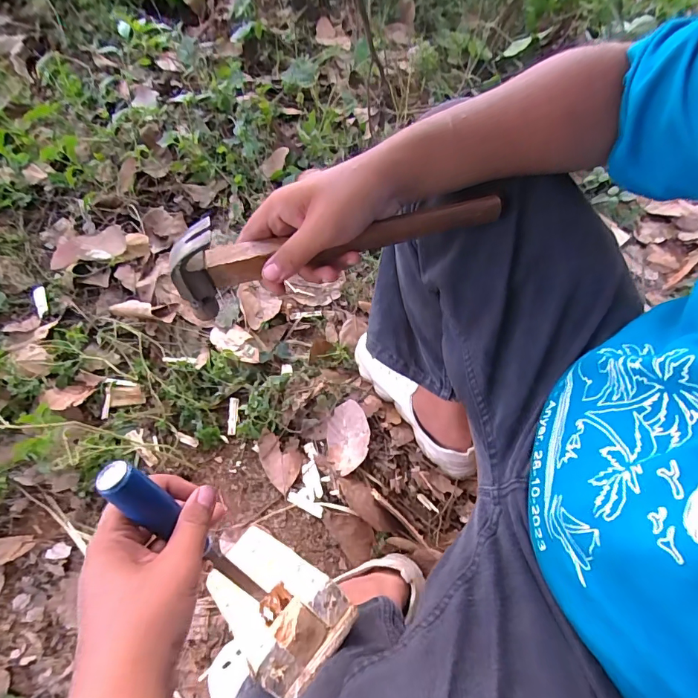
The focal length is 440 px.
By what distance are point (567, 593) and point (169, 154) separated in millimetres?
1020

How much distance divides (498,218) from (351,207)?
0.143m

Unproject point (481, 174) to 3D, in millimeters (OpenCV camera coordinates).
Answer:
(111, -147, 364)

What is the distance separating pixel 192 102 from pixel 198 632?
1022 millimetres

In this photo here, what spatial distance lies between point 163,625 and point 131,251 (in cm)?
72.1

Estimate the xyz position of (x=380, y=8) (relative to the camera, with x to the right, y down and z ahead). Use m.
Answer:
(0.103, -1.096, 1.394)

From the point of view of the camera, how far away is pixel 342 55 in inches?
48.52

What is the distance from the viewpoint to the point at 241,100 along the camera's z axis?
1.050m

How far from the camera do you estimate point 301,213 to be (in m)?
0.337

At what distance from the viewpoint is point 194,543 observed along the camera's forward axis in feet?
0.945

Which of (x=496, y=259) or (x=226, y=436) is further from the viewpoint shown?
(x=226, y=436)

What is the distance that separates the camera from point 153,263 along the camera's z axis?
82.6cm

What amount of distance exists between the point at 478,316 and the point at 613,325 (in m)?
0.120

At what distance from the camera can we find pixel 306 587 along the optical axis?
0.397 metres

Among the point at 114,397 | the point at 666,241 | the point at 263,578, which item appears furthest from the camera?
the point at 666,241

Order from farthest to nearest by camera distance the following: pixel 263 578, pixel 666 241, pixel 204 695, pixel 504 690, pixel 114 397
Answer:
pixel 666 241
pixel 114 397
pixel 204 695
pixel 263 578
pixel 504 690

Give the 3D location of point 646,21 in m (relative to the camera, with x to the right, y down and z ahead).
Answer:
(0.963, -1.062, 1.388)

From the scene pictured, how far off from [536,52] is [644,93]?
1235 mm

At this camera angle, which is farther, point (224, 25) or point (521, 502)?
point (224, 25)

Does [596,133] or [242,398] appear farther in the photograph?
[242,398]

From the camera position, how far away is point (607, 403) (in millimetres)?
296

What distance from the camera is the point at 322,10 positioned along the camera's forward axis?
143.6 cm

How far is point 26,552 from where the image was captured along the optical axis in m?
0.606
